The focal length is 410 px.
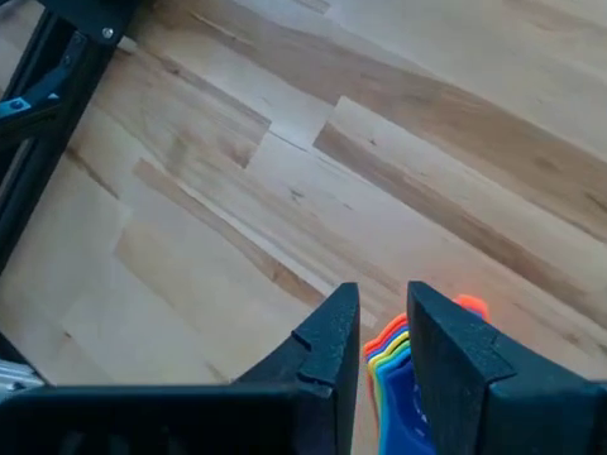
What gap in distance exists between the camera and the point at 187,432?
1.44 inches

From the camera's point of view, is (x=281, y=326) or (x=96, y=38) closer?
(x=281, y=326)

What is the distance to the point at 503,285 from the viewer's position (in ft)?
0.839

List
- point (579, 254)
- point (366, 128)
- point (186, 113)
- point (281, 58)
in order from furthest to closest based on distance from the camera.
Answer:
point (186, 113), point (281, 58), point (366, 128), point (579, 254)

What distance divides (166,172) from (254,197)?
9.0 centimetres

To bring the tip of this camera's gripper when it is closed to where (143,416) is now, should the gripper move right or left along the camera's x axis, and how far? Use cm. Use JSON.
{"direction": "left", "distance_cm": 3.6}

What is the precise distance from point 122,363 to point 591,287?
0.374 meters

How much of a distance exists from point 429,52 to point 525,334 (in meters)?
0.204

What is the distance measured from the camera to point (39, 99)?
1.237 feet

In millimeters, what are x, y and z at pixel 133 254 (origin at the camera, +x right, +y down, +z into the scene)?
(-148, 24, 377)

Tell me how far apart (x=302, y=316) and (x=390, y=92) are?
0.178m

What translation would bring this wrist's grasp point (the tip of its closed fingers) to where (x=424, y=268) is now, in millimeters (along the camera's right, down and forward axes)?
(62, 10, 170)

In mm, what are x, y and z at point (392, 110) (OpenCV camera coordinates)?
(65, -85, 292)

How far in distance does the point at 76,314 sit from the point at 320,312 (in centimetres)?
38.6

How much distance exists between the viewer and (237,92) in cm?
34.4

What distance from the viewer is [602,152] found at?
0.776 ft

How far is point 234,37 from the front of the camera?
1.141ft

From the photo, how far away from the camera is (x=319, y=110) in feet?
1.031

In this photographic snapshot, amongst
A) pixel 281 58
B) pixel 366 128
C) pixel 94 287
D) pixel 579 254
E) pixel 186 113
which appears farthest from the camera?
pixel 94 287

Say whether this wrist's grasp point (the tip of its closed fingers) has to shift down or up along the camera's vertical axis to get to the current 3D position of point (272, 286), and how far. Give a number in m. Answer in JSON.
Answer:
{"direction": "down", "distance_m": 0.027}

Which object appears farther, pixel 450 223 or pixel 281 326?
pixel 281 326

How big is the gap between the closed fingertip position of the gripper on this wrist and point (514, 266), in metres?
0.187

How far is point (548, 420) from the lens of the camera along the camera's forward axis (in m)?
0.043

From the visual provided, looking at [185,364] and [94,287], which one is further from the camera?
[94,287]

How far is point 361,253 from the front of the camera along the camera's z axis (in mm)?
295

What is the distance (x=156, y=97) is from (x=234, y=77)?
0.262 ft

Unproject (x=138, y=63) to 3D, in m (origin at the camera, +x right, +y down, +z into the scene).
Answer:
(-0.147, -0.148, 0.387)
